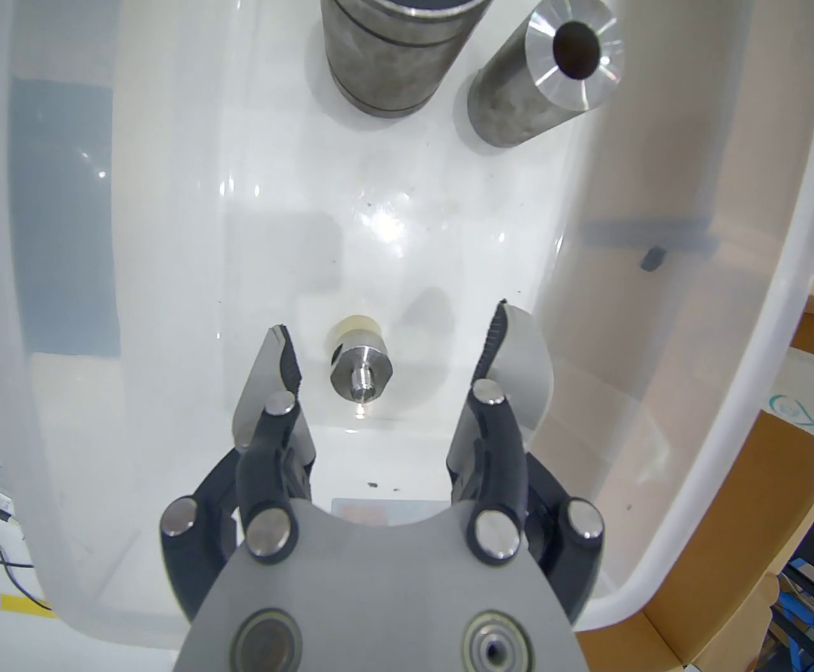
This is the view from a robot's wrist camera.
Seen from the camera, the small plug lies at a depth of 4.6 inches.
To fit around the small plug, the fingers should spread 0.9 inches.
